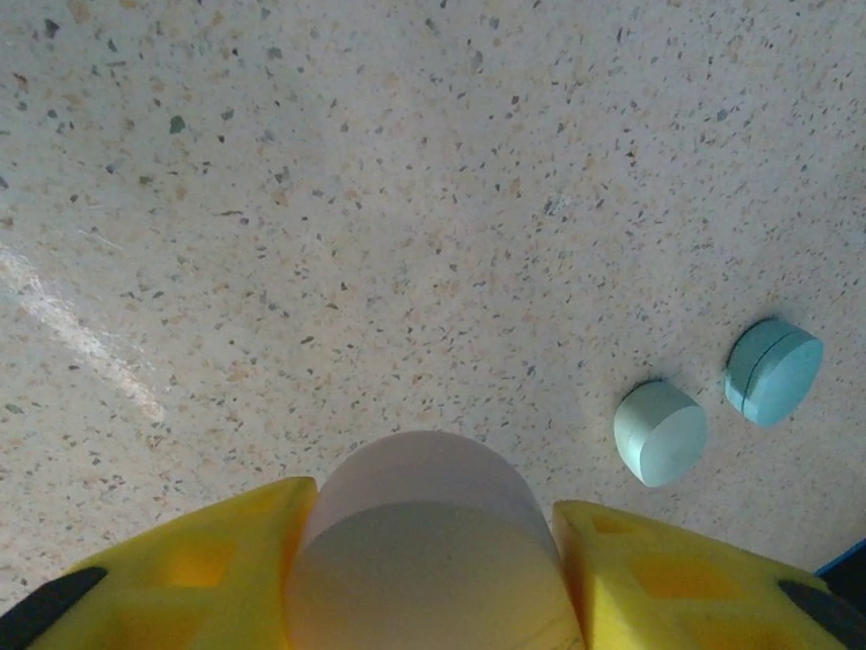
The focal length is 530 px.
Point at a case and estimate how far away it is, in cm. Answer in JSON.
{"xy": [421, 543], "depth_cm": 6.4}
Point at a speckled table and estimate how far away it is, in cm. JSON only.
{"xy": [340, 203], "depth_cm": 15.0}
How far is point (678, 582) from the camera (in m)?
0.066
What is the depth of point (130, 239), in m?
0.134
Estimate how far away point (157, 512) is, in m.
0.185
